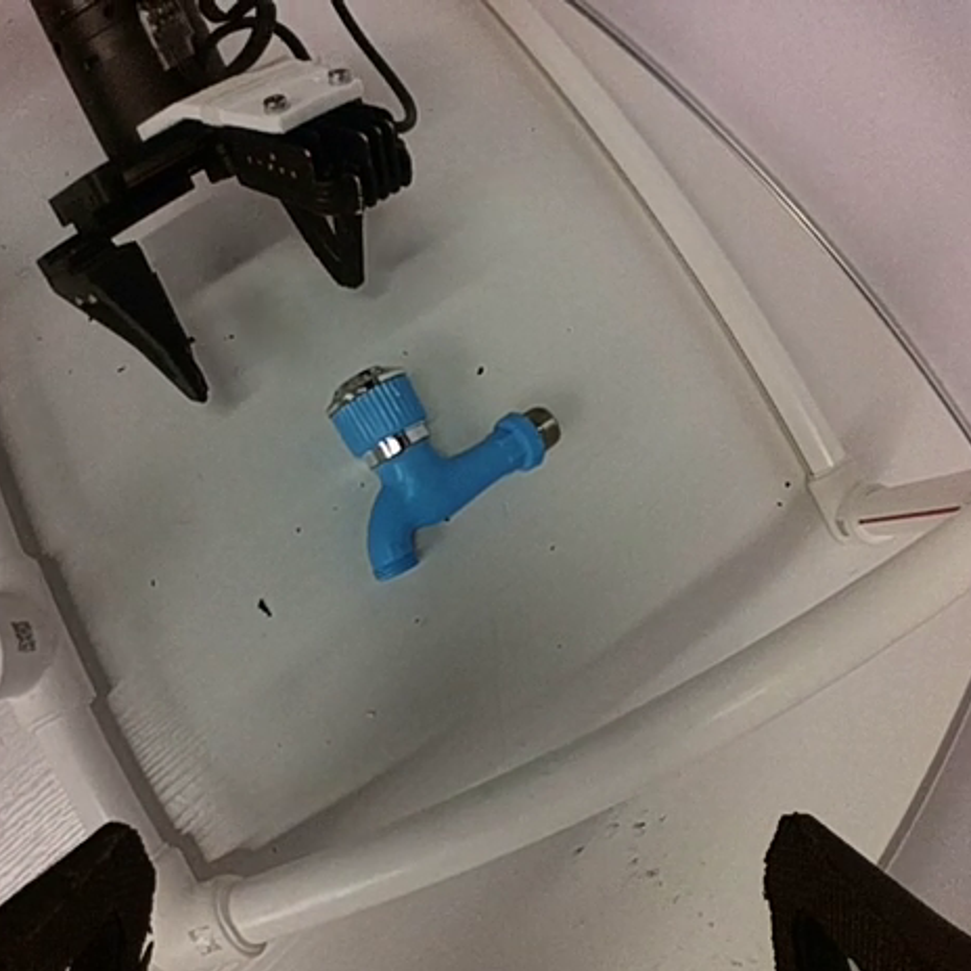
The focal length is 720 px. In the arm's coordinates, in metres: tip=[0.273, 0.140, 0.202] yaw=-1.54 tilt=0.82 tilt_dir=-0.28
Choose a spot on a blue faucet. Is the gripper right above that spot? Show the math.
Blue faucet: pixel (423, 471)
Going straight down, the gripper lands at: (313, 774)
Error right in the image ≈ 0.039 m
Error up in the image ≈ 0.126 m
Image right, in the arm's axes = (cos(yaw), sin(yaw)) = (cos(-1.54), sin(-1.54)) = (0.031, -1.000)
Image up, in the arm's axes = (-sin(yaw), cos(yaw)) = (1.000, 0.031)
Move = error right × image right + error up × image up = 0.039 × (0.031, -1.000) + 0.126 × (1.000, 0.031) = (0.127, -0.035) m
Goal = tip + move = (0.273, 0.140) + (0.127, -0.035) = (0.400, 0.105) m
Distance to move = √(0.127² + (-0.035)²) = 0.132 m
Lined up (within 0.02 m)? 0.132 ≥ 0.02, so no
